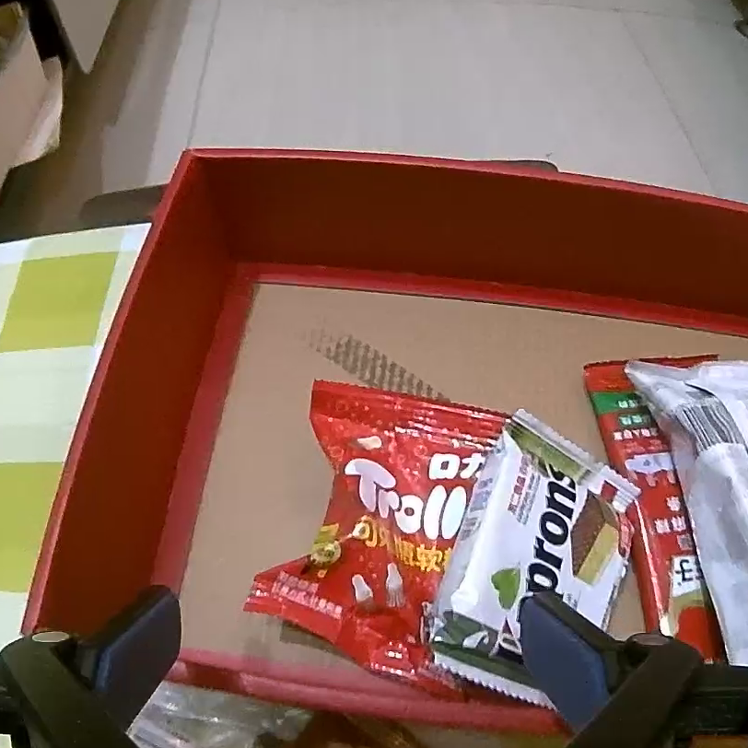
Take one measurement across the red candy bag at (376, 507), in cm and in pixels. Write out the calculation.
Actual size ≈ 9.3 cm
Edge pixels: (349, 656), (397, 393)
Size in pixels = √((397 - 349)² + (656 - 393)²) = 267 px
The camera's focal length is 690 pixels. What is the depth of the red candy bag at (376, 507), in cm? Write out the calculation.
Depth = focal length × actual size / size in pixels = 690 × 9.3 / 267 = 24.0 cm
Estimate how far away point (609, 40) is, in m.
0.80
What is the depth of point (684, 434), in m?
0.22
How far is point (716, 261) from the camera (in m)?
0.25
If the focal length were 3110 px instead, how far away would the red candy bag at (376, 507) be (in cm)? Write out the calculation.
Depth = focal length × actual size / size in pixels = 3110 × 9.3 / 267 = 108.3 cm
